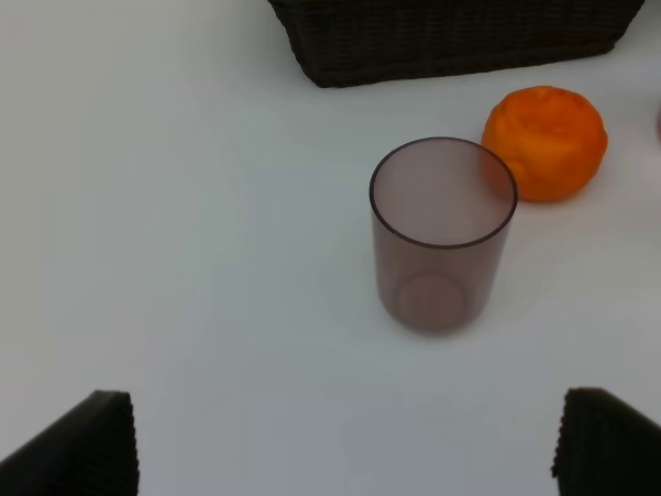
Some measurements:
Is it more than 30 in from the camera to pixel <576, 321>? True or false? False.
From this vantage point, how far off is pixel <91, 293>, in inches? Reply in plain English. In this image, the depth of pixel <91, 293> is roughly 16.7 in.
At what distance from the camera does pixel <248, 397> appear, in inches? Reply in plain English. The camera sees pixel <248, 397> at a depth of 15.0 in.
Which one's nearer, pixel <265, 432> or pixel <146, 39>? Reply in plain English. Looking at pixel <265, 432> and pixel <146, 39>, the camera sits closer to pixel <265, 432>.
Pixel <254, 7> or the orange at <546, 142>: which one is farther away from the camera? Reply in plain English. Comparing the orange at <546, 142> and pixel <254, 7>, the more distant object is pixel <254, 7>.
